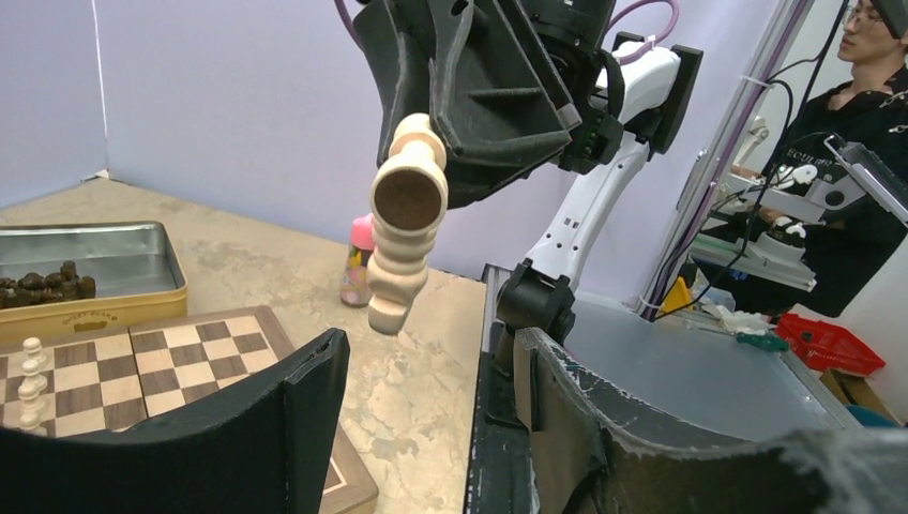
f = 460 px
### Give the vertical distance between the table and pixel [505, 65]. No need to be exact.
It's 37 cm up.

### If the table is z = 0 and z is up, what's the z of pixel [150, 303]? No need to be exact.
It's 5 cm up.

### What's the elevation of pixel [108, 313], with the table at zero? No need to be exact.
It's 4 cm up.

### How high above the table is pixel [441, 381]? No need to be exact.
It's 0 cm up.

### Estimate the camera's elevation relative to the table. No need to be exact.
The camera is at 38 cm.

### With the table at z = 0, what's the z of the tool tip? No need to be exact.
The tips are 29 cm up.

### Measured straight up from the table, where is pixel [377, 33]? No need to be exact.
Its height is 37 cm.

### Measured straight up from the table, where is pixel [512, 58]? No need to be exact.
It's 37 cm up.

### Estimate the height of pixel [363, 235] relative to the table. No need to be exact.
It's 11 cm up.

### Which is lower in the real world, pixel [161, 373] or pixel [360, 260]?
Pixel [161, 373] is lower.

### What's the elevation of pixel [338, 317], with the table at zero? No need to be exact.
Its height is 0 cm.

